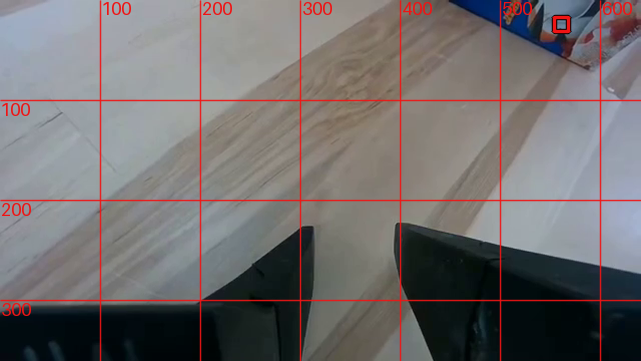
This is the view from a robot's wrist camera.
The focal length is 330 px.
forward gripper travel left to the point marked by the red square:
10 cm.
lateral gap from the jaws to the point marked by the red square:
12 cm to the right.
